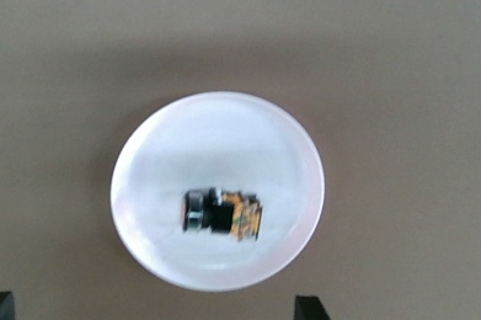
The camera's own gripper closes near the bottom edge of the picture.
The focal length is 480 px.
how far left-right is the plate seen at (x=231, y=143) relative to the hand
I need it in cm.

Right 5.0 cm

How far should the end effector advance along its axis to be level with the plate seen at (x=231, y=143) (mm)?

Roughly 256 mm

